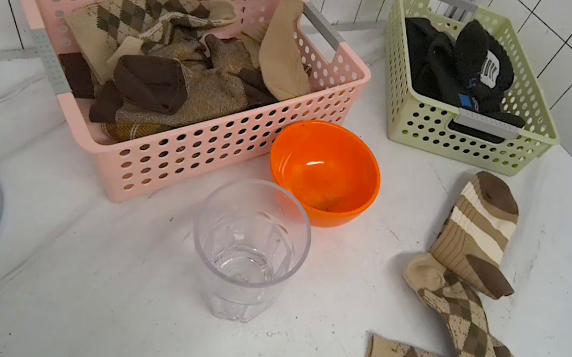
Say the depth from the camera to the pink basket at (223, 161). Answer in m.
0.415 metres
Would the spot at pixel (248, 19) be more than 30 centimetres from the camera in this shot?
yep
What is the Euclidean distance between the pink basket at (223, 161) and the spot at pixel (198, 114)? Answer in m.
0.049 metres
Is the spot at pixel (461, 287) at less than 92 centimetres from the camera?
yep
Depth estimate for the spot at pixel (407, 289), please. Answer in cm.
39.6 centimetres
